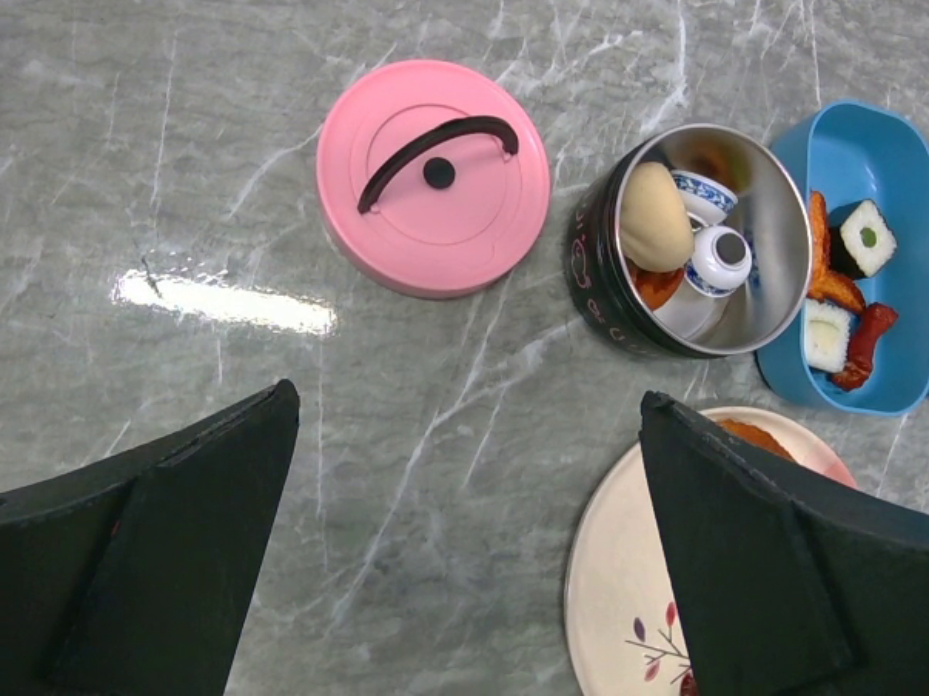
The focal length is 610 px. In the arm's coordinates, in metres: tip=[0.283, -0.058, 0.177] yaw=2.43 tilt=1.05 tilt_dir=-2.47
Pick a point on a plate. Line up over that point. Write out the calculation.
Plate: pixel (627, 650)
Going straight down, the gripper lands at: (378, 408)
Error right in the picture ≈ 0.137 m
Error up in the picture ≈ -0.127 m
Picture right, in the arm's axes = (cos(yaw), sin(yaw)) = (cos(2.43), sin(2.43)) = (-0.757, 0.653)
Picture up, in the arm's axes = (-sin(yaw), cos(yaw)) = (-0.653, -0.757)
Move = error right × picture right + error up × picture up = 0.137 × (-0.757, 0.653) + (-0.127) × (-0.653, -0.757) = (-0.021, 0.186) m
Goal = tip + move = (0.283, -0.058) + (-0.021, 0.186) = (0.262, 0.128) m
Distance to move = √((-0.021)² + 0.186²) = 0.187 m
Lined up before the move (within 0.02 m)? 0.187 ≥ 0.02, so no
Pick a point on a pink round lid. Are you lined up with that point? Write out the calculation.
Pink round lid: pixel (433, 173)
Going straight down, the gripper lands at: (378, 408)
Error right in the picture ≈ 0.020 m
Error up in the picture ≈ 0.119 m
Picture right, in the arm's axes = (cos(yaw), sin(yaw)) = (cos(2.43), sin(2.43)) = (-0.757, 0.653)
Picture up, in the arm's axes = (-sin(yaw), cos(yaw)) = (-0.653, -0.757)
Move = error right × picture right + error up × picture up = 0.020 × (-0.757, 0.653) + 0.119 × (-0.653, -0.757) = (-0.093, -0.077) m
Goal = tip + move = (0.283, -0.058) + (-0.093, -0.077) = (0.190, -0.135) m
Distance to move = √((-0.093)² + (-0.077)²) = 0.121 m
Lined up (within 0.02 m)? 0.121 ≥ 0.02, so no
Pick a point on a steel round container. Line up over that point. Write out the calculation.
Steel round container: pixel (768, 214)
Going straight down, the gripper lands at: (378, 408)
Error right in the picture ≈ 0.202 m
Error up in the picture ≈ 0.109 m
Picture right, in the arm's axes = (cos(yaw), sin(yaw)) = (cos(2.43), sin(2.43)) = (-0.757, 0.653)
Picture up, in the arm's axes = (-sin(yaw), cos(yaw)) = (-0.653, -0.757)
Move = error right × picture right + error up × picture up = 0.202 × (-0.757, 0.653) + 0.109 × (-0.653, -0.757) = (-0.224, 0.049) m
Goal = tip + move = (0.283, -0.058) + (-0.224, 0.049) = (0.059, -0.009) m
Distance to move = √((-0.224)² + 0.049²) = 0.229 m
Lined up before the move (within 0.02 m)? 0.229 ≥ 0.02, so no
